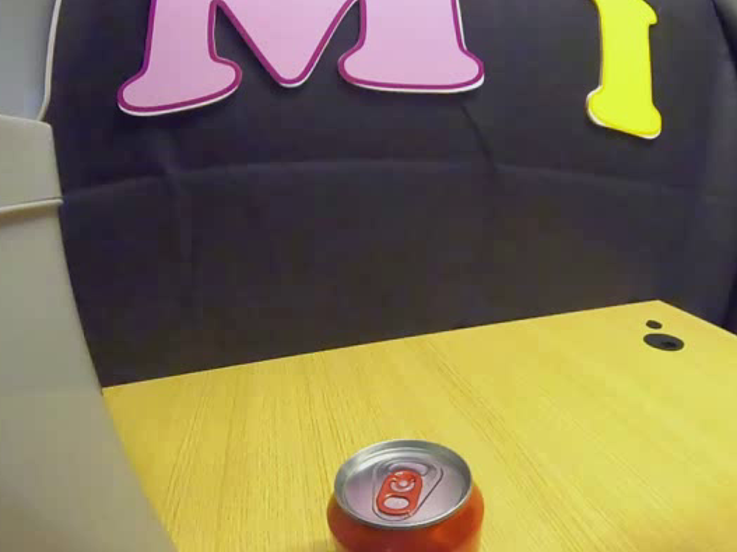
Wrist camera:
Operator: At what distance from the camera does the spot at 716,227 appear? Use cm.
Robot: 60 centimetres
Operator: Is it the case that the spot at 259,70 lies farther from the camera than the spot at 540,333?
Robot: no
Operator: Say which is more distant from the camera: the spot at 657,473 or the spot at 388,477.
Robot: the spot at 657,473
